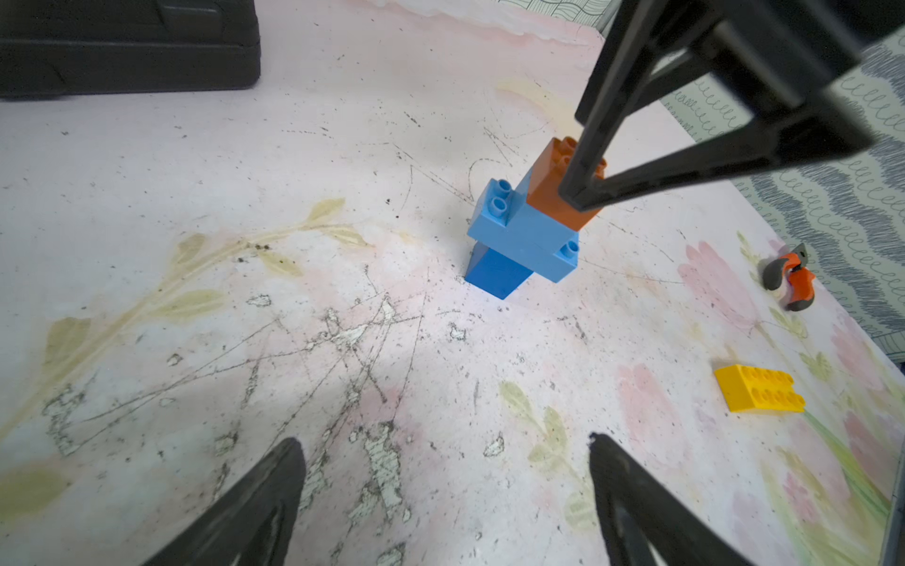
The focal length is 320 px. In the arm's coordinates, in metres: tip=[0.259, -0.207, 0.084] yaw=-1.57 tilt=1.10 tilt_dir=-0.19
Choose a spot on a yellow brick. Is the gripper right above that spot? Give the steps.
Yellow brick: at (757, 390)
Going straight down, the gripper lands at: (394, 474)
Gap right in the picture ≈ 0.278 m
Gap up in the picture ≈ 0.057 m
Picture right, in the arm's axes = (cos(yaw), sin(yaw)) = (cos(-1.57), sin(-1.57)) = (0.001, -1.000)
Picture up, in the arm's axes = (-sin(yaw), cos(yaw)) = (1.000, 0.001)
Move = gap right · picture right + gap up · picture up = 0.278 · (0.001, -1.000) + 0.057 · (1.000, 0.001) = (0.057, -0.278) m
Goal = tip + move = (0.259, -0.207) + (0.057, -0.278) = (0.316, -0.485) m
Length of the move = √(0.057² + (-0.278)²) = 0.284 m
Lined up (within 0.02 m)? 0.284 ≥ 0.02, so no
